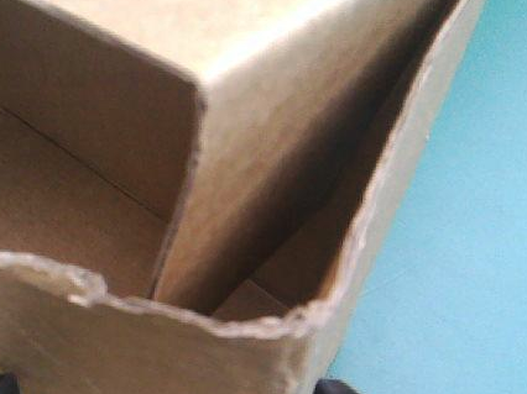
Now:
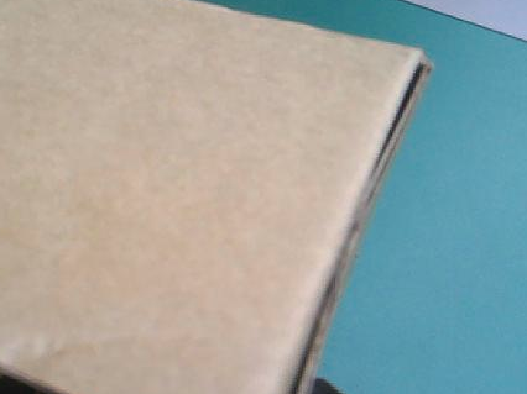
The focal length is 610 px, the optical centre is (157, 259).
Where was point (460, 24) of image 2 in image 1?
out of view
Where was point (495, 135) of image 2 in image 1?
out of view
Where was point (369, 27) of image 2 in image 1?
out of view
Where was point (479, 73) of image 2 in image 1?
out of view
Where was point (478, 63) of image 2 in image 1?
out of view
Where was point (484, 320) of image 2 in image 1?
out of view
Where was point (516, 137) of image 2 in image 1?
out of view
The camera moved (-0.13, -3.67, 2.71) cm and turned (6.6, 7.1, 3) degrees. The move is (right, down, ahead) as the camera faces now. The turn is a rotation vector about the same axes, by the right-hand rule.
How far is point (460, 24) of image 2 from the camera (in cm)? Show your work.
Match in image 1: out of view, so can't triangulate
Depth by eye ≈ 38.7 cm
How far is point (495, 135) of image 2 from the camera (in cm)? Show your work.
Match in image 1: out of view, so can't triangulate
Depth by eye ≈ 33.5 cm
